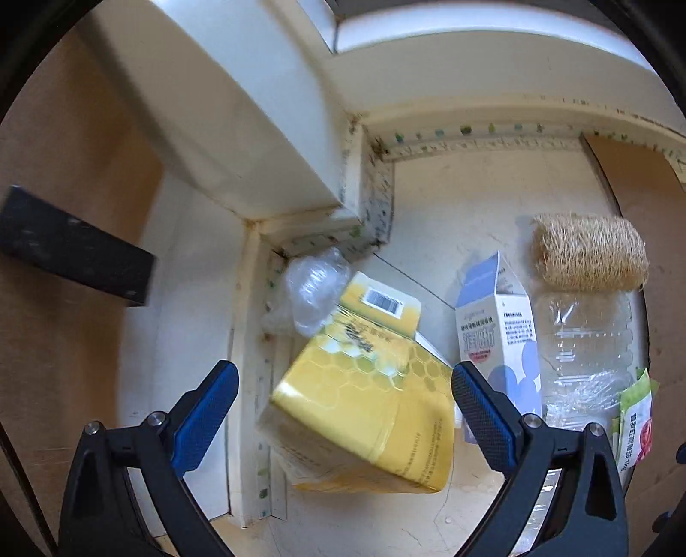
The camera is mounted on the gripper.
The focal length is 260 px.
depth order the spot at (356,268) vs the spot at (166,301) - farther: the spot at (356,268)
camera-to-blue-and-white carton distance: 121 millimeters
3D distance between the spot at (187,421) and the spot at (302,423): 42 millimeters
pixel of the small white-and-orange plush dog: not in view
